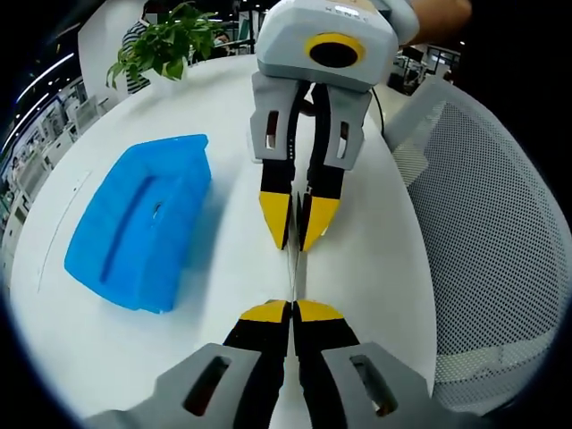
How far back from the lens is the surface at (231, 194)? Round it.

0.19 meters

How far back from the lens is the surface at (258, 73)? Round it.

0.10 meters

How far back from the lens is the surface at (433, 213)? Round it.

0.19 meters

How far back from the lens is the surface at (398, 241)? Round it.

0.16 meters

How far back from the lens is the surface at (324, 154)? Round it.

0.12 meters

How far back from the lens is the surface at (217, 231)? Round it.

0.16 meters

